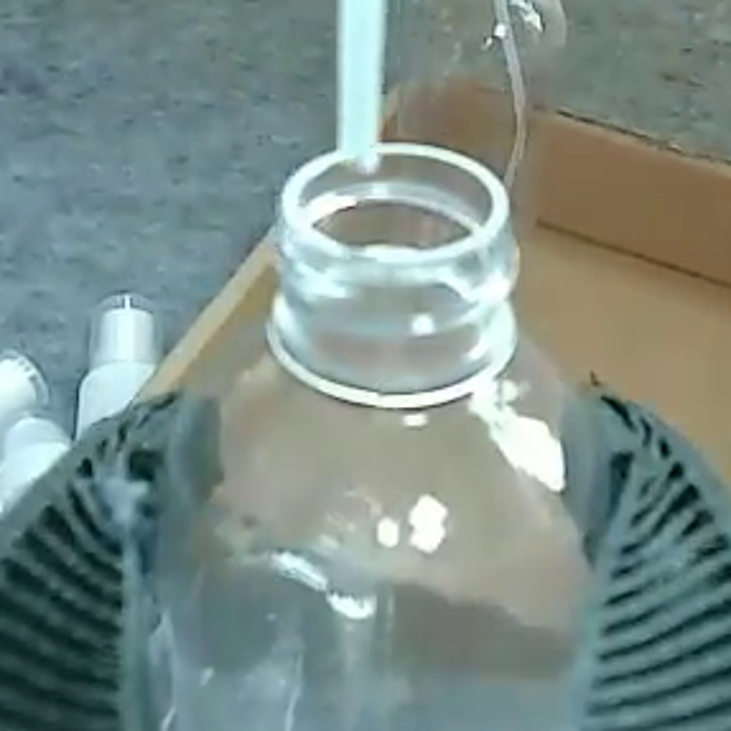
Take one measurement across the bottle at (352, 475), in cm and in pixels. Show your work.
True span ≈ 3.9 cm
Edge pixels: (166, 475), (597, 475)
Apparent span = 597 - 166 = 431 px
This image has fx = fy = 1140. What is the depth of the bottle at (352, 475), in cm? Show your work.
Distance from the camera = focal length × true span / apparent span = 1140 × 3.9 / 431 = 10.3 cm
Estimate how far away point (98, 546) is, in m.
0.096
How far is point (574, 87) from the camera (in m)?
0.421
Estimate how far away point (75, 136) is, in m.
0.374
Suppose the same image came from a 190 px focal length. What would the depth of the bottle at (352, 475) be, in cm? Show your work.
Distance from the camera = focal length × true span / apparent span = 190 × 3.9 / 431 = 1.7 cm
